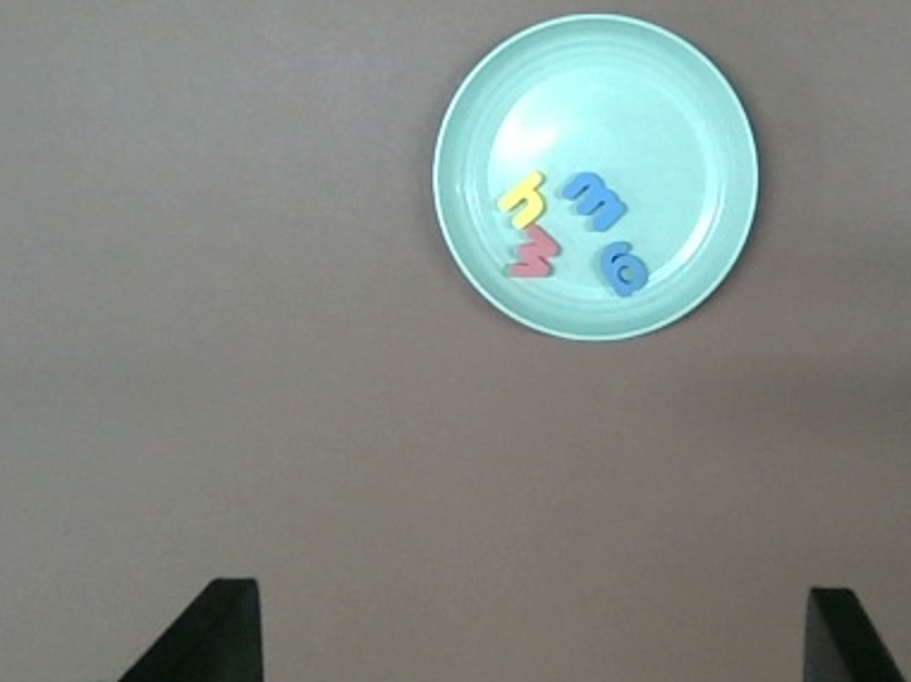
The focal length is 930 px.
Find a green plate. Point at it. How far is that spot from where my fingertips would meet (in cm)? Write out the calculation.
Where the fingertips would meet: pixel (535, 633), depth: about 16.4 cm
Green plate: pixel (610, 94), depth: about 58.3 cm
Ahead = object depth - fingertip depth = 58.3 - 16.4 = 41.9 cm
Right of the fingertips: about 2.1 cm
Down from the fingertips: about -18.1 cm
Straight-line distance = sqrt(ahead^2 + right^2 + down^2) = sqrt(41.9^2 + 2.1^2 + (-18.1)^2) = 45.7 cm
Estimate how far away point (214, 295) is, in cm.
61.4
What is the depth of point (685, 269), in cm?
58.7
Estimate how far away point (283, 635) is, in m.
0.64
